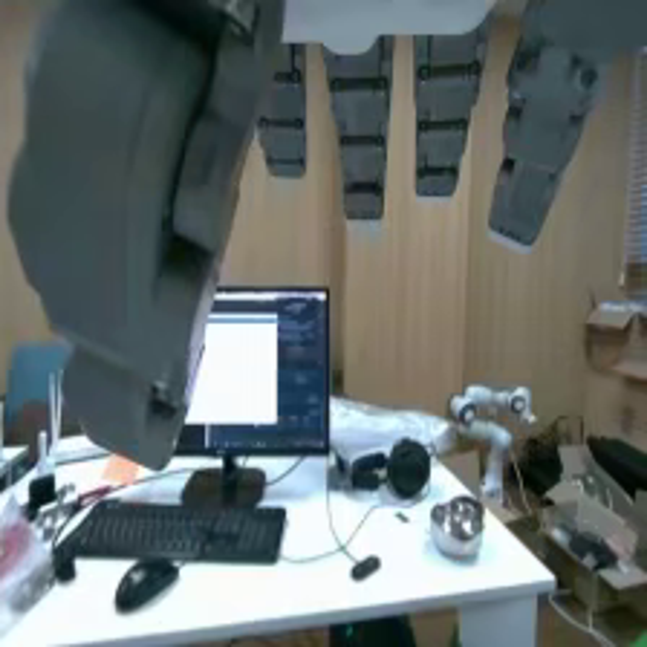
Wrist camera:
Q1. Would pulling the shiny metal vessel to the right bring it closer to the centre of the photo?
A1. no

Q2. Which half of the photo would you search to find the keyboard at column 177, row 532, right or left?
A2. left

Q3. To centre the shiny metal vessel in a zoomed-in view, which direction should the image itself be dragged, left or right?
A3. left

